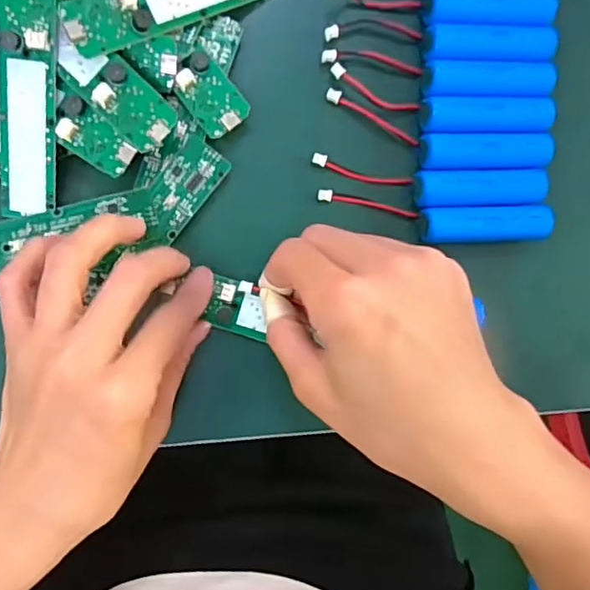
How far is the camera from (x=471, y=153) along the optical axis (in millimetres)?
292

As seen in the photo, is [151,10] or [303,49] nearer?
[151,10]

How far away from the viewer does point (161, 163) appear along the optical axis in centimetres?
27.7

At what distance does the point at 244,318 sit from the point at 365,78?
0.478 feet

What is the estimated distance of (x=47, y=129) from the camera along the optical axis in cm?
25.4

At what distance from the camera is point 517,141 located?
294 millimetres

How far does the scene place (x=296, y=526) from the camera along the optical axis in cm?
41.7

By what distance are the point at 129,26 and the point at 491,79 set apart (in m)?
0.185

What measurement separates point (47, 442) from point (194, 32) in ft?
0.687

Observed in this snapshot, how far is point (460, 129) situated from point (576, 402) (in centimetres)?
16.9

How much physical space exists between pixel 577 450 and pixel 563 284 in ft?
2.676

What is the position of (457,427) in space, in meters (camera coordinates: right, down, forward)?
(0.062, 0.051, 0.215)

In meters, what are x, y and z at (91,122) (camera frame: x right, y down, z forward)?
(-0.099, -0.084, 0.257)

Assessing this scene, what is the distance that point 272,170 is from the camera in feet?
0.954

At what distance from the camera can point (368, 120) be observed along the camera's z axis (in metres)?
0.300

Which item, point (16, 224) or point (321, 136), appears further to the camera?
point (321, 136)

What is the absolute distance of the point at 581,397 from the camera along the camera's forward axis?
326mm

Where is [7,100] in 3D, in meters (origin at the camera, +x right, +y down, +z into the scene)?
(-0.137, -0.092, 0.248)

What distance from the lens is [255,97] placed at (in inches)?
11.51

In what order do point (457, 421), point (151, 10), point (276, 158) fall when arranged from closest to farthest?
point (457, 421) < point (151, 10) < point (276, 158)

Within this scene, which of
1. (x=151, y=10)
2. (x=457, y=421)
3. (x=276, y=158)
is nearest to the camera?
(x=457, y=421)

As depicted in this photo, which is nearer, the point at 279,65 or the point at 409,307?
the point at 409,307
